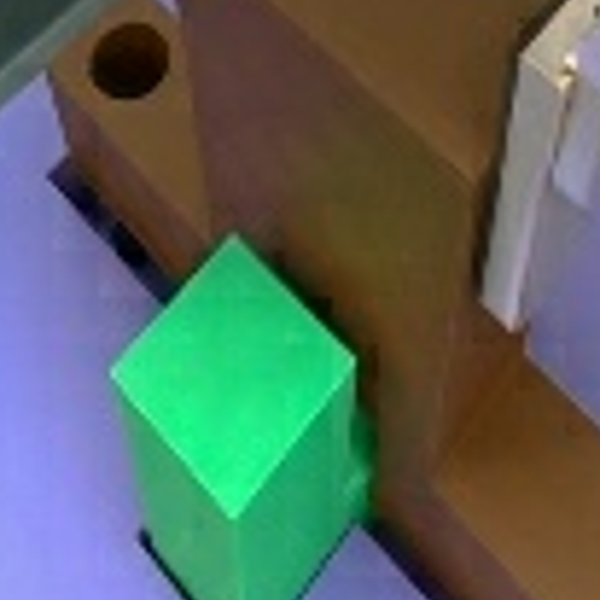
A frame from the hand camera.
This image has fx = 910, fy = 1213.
In the actual world, pixel (334, 113) is how far from pixel (148, 364)? Give it in metres. Return JSON.
=> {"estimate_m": 0.048}
Pixel (148, 364) is how far from the camera? Give it in metres. Return JSON.
=> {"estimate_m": 0.155}
Give the depth of pixel (486, 364) relative to the camera. Give it in metres. Return JSON.
=> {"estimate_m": 0.166}
From the camera's point of view, is pixel (433, 597) more than 0.12 meters away? Return JSON.
=> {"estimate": true}
Compute the norm of the vector from pixel (276, 142) to pixel (486, 364). Give it in metres. Return JSON.
=> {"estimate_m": 0.050}
